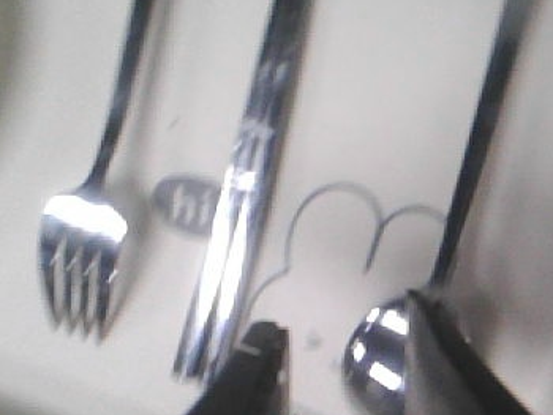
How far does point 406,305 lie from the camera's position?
0.210 metres

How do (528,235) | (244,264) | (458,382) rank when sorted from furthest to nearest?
1. (244,264)
2. (528,235)
3. (458,382)

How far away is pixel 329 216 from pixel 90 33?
8.8 centimetres

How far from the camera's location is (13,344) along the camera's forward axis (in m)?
0.248

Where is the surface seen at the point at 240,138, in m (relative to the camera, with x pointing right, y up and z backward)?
(-0.010, 0.020, -0.224)

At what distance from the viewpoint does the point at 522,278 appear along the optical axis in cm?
20.8

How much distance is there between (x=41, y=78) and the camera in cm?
23.7

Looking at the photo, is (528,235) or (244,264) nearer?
(528,235)

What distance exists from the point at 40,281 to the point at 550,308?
14.9 centimetres

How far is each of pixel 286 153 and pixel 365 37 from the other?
40 millimetres

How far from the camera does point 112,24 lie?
22.9 cm

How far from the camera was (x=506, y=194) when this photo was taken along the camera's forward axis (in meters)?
0.207

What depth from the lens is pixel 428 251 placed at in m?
0.214

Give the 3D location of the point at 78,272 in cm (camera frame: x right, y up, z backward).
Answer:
(-5.7, -1.8, -23.2)

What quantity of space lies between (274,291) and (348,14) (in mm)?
81

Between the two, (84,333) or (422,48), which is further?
(84,333)

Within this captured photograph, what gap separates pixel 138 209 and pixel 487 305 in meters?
0.104

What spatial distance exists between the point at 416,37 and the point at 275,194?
59 millimetres

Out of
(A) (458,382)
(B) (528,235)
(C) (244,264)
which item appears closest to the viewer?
(A) (458,382)

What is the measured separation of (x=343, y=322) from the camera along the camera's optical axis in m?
0.222

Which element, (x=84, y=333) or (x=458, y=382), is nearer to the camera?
(x=458, y=382)

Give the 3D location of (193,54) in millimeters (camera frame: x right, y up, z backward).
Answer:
(-24, 44, -225)

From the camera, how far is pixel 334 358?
224mm
